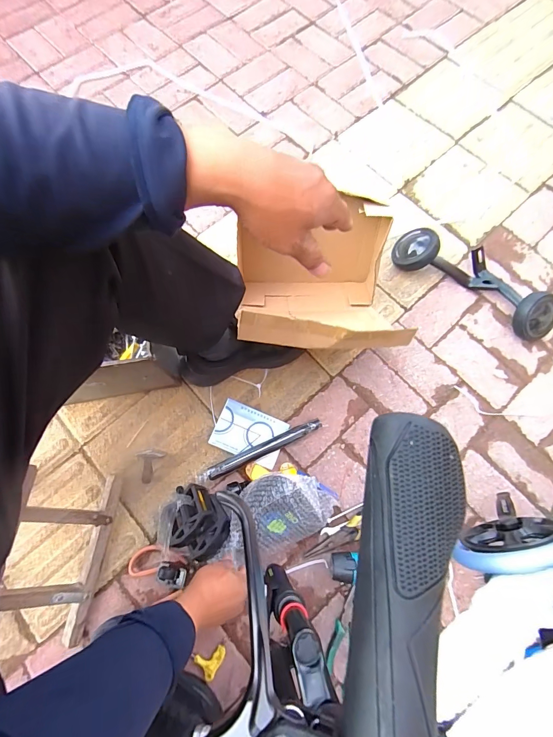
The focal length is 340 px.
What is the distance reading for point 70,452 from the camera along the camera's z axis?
28.49 inches

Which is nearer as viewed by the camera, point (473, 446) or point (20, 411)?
point (20, 411)

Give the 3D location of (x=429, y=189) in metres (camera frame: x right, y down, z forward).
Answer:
(0.426, -0.501, 0.956)

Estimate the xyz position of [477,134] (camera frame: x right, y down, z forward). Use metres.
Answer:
(0.603, -0.703, 1.028)

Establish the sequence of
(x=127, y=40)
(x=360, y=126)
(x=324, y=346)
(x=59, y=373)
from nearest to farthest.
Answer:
(x=59, y=373)
(x=324, y=346)
(x=360, y=126)
(x=127, y=40)

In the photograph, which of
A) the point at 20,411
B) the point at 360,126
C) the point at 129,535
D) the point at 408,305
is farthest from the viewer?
the point at 360,126

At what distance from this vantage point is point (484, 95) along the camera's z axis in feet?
3.472

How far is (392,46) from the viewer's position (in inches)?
46.08

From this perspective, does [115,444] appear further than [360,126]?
No

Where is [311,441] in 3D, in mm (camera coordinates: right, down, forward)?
(76, 156, 730)

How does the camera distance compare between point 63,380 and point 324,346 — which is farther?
point 324,346

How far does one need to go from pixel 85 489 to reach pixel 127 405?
18.5 centimetres

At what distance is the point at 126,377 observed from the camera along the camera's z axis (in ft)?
2.085

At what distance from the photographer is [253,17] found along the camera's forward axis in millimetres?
1214

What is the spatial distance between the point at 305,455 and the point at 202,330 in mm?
357

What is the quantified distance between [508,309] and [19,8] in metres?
1.878

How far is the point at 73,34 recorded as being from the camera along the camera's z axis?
1166 mm

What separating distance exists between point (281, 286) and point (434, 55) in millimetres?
1059

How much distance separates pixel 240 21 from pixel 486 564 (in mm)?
1740

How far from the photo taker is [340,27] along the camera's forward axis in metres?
1.246

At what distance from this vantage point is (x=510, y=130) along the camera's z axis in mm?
1023

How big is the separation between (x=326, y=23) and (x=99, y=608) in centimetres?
186.0

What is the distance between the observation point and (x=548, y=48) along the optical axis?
3.803ft
